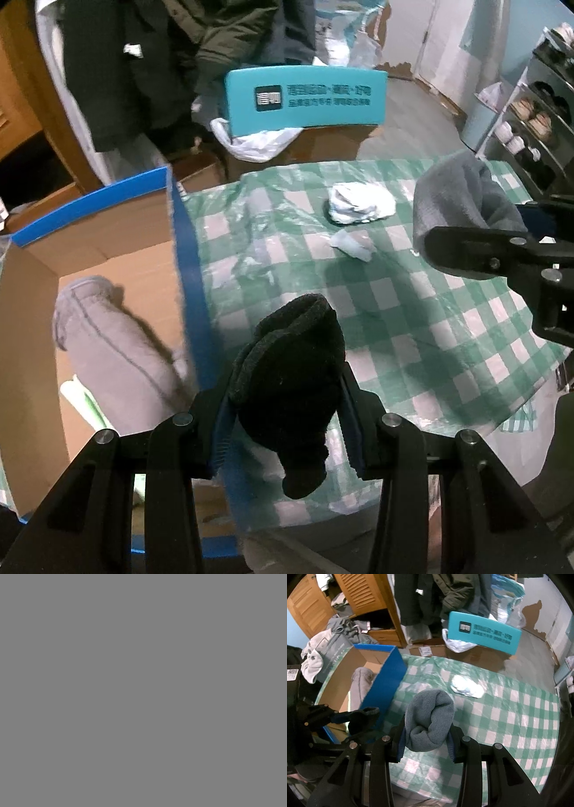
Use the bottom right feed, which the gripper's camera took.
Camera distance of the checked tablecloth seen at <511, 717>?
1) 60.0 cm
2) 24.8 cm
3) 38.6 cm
2)
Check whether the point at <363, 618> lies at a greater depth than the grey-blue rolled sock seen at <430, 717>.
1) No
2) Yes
2)
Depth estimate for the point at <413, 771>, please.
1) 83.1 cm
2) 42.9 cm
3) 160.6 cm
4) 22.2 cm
4)
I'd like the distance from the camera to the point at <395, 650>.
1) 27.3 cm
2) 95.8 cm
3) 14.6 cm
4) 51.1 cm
1)
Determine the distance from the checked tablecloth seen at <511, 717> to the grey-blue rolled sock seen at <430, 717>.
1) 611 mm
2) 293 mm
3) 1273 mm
2)
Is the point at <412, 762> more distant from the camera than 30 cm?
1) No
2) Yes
1)
